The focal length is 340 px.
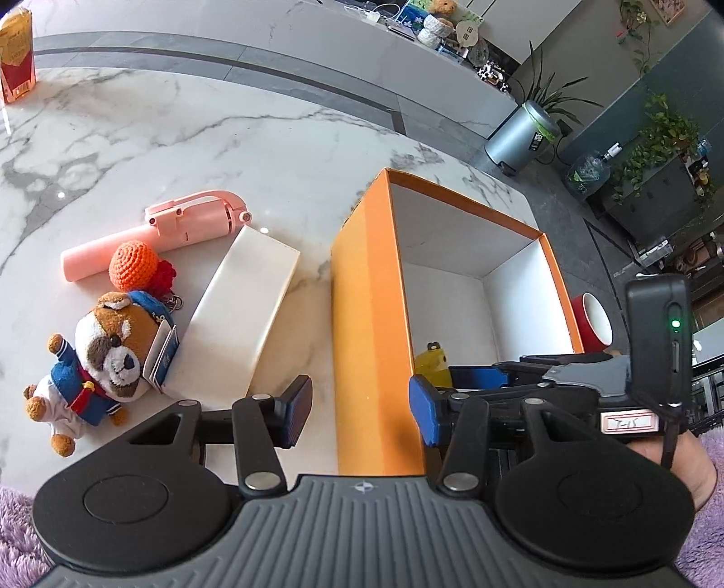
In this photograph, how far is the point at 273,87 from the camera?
1085mm

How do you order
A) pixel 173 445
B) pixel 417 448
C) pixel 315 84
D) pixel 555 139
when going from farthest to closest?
1. pixel 555 139
2. pixel 315 84
3. pixel 417 448
4. pixel 173 445

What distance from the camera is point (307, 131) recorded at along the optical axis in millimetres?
412

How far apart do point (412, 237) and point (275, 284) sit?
0.15 meters

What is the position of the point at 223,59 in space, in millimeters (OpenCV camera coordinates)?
(-585, -1022, 1052)

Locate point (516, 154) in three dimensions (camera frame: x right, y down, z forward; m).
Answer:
(0.800, -0.777, 1.509)

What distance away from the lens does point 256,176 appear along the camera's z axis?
0.34 meters

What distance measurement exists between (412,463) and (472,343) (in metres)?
0.23

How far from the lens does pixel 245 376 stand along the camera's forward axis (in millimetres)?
225

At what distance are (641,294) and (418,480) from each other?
123 mm

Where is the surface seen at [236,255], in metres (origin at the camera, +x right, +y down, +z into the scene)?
(-0.103, -0.039, 0.259)

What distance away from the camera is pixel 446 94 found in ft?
4.83

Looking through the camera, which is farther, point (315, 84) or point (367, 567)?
point (315, 84)

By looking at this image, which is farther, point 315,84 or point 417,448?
point 315,84

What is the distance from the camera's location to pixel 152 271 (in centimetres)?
21.5

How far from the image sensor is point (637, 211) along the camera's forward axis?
2.05 meters

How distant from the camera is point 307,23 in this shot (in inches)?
43.38

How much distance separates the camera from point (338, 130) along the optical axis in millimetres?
441

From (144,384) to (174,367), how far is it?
0.084 ft

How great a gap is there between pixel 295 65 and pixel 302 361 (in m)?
1.49

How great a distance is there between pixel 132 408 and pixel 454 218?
1.059ft

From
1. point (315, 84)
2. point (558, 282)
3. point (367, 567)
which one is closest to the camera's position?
point (367, 567)

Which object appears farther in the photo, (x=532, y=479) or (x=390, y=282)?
(x=390, y=282)
